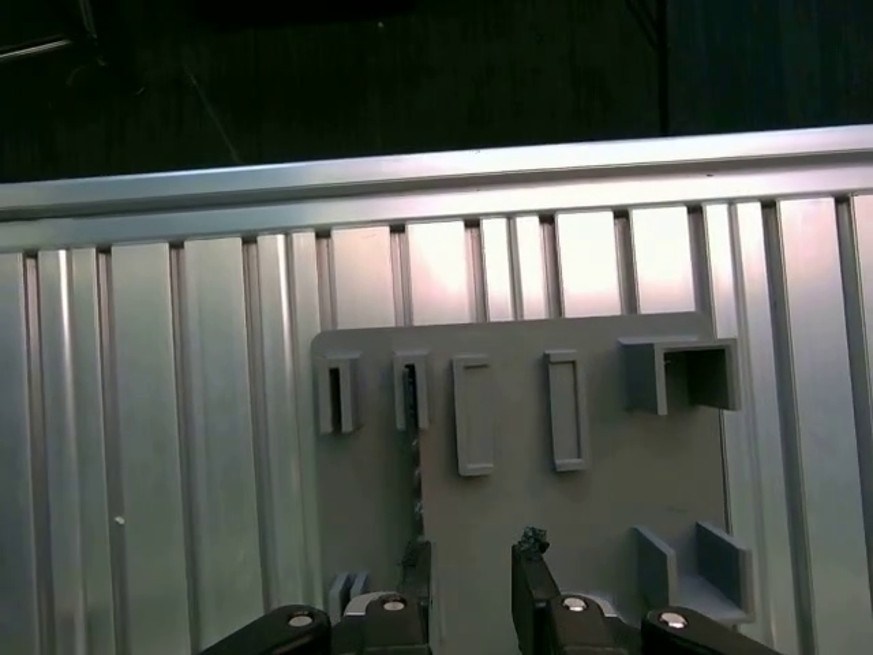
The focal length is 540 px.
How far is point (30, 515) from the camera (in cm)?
28.2
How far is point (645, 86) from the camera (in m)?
1.103
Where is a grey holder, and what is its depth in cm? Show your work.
Position in the image: (707, 579)
Opposite edges: (637, 578), (752, 571)
Size in the image = sqrt((752 - 637)^2 + (578 - 571)^2) = 115 px
Physical size ≈ 5.2 cm
Distance from the camera = focal length * physical size / size in the image = 540 * 5.2 / 115 = 24.4 cm
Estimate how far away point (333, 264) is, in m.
0.286
